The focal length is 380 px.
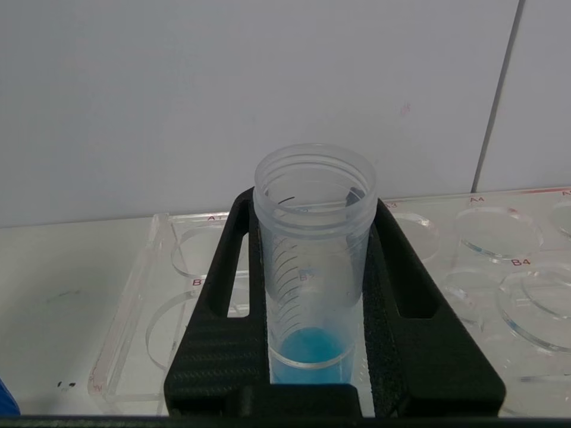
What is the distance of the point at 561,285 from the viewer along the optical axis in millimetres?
230

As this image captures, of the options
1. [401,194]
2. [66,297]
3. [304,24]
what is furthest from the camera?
[401,194]

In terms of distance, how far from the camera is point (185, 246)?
28.9 centimetres

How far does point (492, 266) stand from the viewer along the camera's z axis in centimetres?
24.1

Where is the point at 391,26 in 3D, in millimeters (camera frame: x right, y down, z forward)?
(61, -109, 222)

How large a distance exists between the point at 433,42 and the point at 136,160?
0.21m

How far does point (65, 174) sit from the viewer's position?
28.6cm

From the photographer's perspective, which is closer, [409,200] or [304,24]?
[304,24]

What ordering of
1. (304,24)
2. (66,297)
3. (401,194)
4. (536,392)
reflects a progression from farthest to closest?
(401,194), (66,297), (304,24), (536,392)

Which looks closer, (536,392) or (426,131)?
(536,392)

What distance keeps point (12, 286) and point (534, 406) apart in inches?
12.60

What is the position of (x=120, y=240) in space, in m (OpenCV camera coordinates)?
(-0.131, 0.021, 0.300)

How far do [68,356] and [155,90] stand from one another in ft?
0.56

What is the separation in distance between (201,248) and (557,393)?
0.22 meters

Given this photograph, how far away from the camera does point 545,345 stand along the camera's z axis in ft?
0.66

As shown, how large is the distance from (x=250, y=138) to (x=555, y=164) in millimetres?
225

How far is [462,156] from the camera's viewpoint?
0.907 ft

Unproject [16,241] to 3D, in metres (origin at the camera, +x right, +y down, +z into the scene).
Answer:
(-0.214, 0.022, 0.298)

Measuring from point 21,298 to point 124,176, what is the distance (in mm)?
109

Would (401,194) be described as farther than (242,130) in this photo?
Yes

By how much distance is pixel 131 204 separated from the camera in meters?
0.30

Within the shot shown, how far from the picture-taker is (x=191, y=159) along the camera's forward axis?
0.28 meters

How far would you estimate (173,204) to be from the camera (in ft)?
0.99
